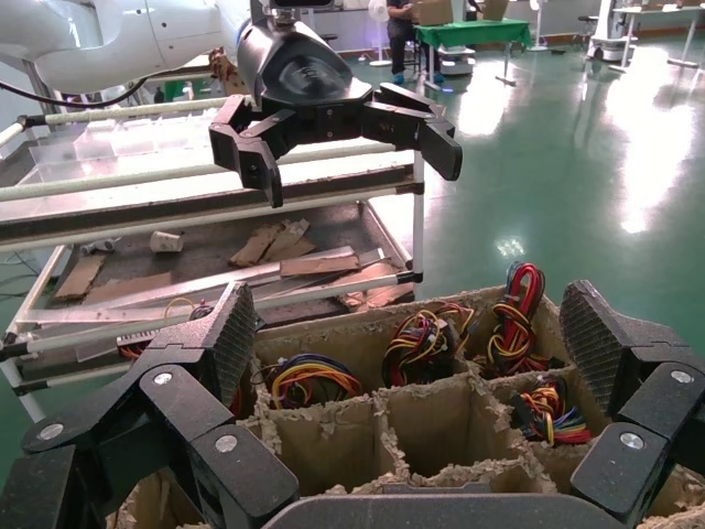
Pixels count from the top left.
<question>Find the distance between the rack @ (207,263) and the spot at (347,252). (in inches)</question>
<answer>18 inches.</answer>
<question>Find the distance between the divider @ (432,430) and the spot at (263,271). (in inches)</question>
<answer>44 inches.</answer>
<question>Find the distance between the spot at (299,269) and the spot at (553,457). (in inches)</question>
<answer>47 inches.</answer>
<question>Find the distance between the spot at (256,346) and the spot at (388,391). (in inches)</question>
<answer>5 inches.</answer>
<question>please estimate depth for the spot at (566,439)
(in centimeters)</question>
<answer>34 centimeters.</answer>
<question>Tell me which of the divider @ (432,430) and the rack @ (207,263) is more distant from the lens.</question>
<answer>The rack.</answer>
